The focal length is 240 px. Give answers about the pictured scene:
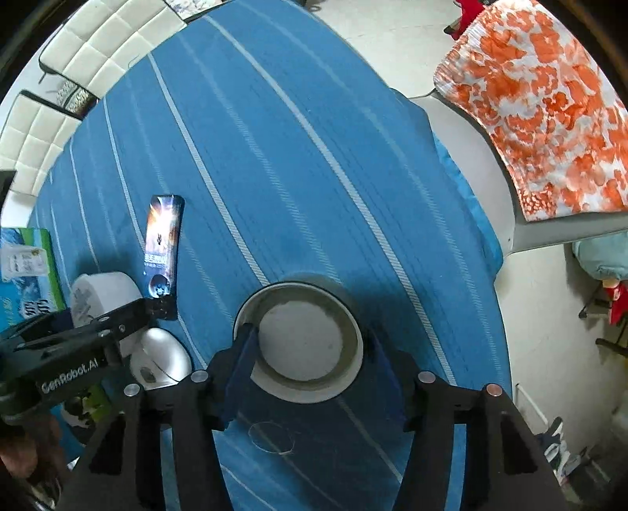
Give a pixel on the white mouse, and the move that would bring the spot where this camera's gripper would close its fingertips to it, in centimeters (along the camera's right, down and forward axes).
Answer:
(161, 360), offset (-10.3, 2.6, 0.3)

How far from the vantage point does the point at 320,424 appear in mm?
141

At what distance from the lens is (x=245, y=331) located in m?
0.11

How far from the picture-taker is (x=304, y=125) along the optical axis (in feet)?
0.42

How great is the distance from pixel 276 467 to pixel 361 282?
0.17 meters

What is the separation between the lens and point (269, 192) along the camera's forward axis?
13.3 cm

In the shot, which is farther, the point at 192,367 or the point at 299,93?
the point at 192,367

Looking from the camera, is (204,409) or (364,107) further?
(364,107)

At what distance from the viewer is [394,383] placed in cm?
7.6

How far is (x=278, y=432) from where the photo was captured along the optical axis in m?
0.14

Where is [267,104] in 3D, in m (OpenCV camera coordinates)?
(-0.029, -0.104, 0.128)

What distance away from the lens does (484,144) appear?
37.7 cm

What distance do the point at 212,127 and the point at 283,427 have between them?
0.701 ft

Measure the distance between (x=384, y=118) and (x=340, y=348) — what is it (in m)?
0.14

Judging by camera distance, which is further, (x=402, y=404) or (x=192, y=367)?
(x=192, y=367)

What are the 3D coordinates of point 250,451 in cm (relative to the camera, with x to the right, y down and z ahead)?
(-5.0, 14.9, 15.0)

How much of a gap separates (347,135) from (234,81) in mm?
94

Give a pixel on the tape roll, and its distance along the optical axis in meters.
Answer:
(302, 338), 0.118 meters

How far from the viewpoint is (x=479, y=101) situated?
30.9cm
